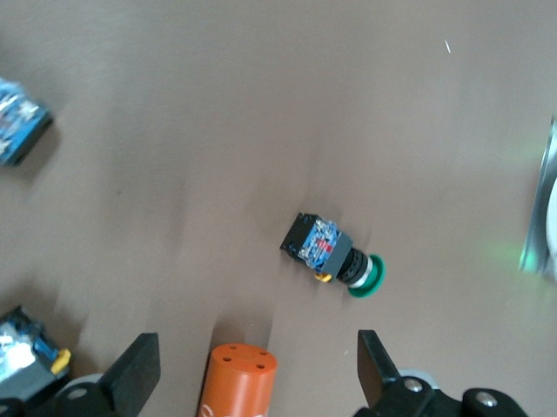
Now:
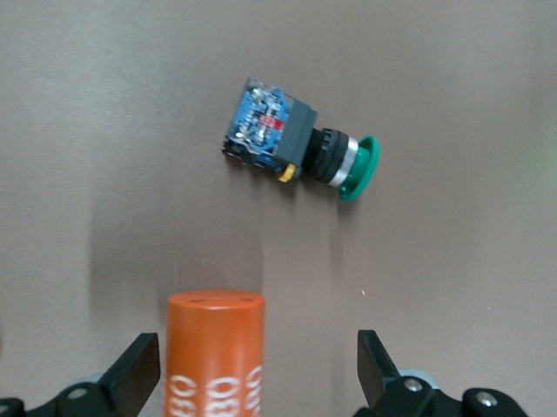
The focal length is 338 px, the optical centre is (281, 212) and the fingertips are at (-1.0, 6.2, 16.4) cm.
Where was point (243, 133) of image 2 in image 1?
[306, 253]
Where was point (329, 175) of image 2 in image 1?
[351, 282]
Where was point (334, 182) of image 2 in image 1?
[353, 286]
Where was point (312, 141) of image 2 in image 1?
[346, 260]
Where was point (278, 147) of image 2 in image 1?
[326, 263]
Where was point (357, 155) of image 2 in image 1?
[370, 272]
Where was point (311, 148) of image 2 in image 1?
[344, 265]
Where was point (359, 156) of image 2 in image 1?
[372, 273]
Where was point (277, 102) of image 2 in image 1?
[330, 233]
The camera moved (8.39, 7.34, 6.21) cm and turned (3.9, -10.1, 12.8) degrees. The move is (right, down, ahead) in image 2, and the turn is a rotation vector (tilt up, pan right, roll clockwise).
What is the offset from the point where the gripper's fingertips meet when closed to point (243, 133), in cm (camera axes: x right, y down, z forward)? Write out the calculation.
In image 1: (306, 253)
Lens distortion: small
Without the rotation = (306, 253) rotated by (-3.9, 10.1, -12.8) degrees = (379, 264)
Shift in x = 379 − 243 = 136 px
Pixels from centre = 379 − 281 = 98 px
Depth = (focal length × move right − pixels from centre × move ahead) / shift = (338 × 8.39 − 98 × 6.21) / 136 = (2835.82 − 608.58) / 136 = 2227.24 / 136 = 16.4 cm
Right of the camera = (x − centre x) × depth / focal length = (243 − 281) × 16.4 / 338 = -1.8 cm
Down from the camera = (y − centre y) × depth / focal length = (133 − 212) × 16.4 / 338 = -3.8 cm
From the fingertips = (right, down, depth) − fingertips = (-1.8, -3.8, 16.4) − (-1.0, 6.2, 16.4) = (-0.8, -10.0, 0.0) cm
Would the fingertips close on that exact spot? no
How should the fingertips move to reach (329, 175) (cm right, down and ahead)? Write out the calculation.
In image 1: (351, 282)
Lens distortion: small
Without the rotation = (351, 282) rotated by (-3.9, 10.1, -12.8) degrees = (435, 285)
Shift in y = 285 − 175 = 110 px
Pixels from centre = 285 − 212 = 73 px
Depth = (focal length × move down − pixels from centre × move ahead) / shift = (338 × 7.34 − 73 × 6.21) / 110 = (2480.92 − 453.33) / 110 = 2027.59 / 110 = 18.4 cm
Right of the camera = (x − centre x) × depth / focal length = (329 − 281) × 18.4 / 338 = 2.6 cm
Down from the camera = (y − centre y) × depth / focal length = (175 − 212) × 18.4 / 338 = -2.0 cm
From the fingertips = (right, down, depth) − fingertips = (2.6, -2.0, 18.4) − (-1.0, 6.2, 16.4) = (3.6, -8.2, 2.0) cm
Would the fingertips close on that exact spot? no
